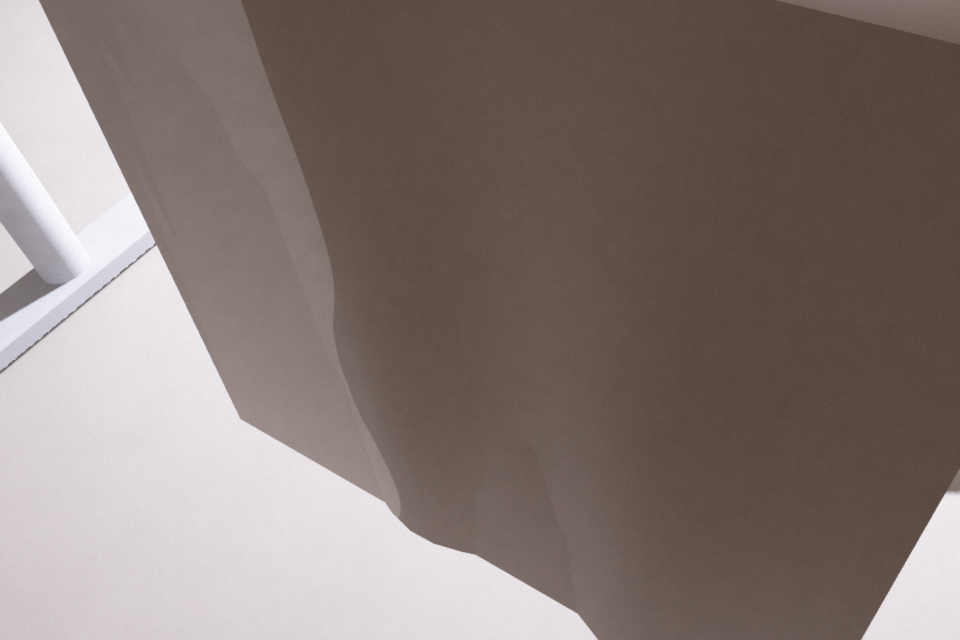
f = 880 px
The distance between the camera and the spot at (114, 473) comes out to 14 in.
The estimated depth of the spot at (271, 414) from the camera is 11 in.
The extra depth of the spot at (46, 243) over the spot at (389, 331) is 8 in.
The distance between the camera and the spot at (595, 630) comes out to 9 in.
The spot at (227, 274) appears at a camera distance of 9 in.
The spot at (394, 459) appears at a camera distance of 9 in.
